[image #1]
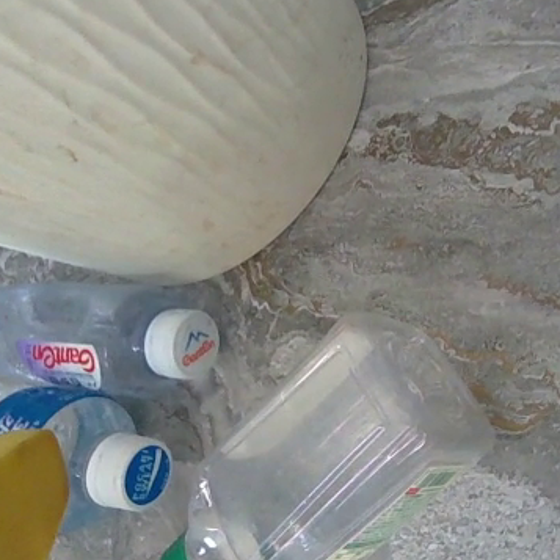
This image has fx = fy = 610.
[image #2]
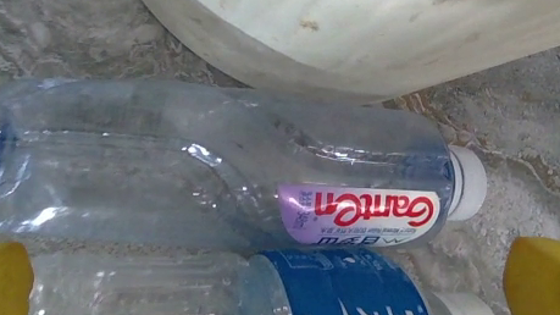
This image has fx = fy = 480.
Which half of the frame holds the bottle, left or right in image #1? right
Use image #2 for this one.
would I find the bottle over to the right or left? left
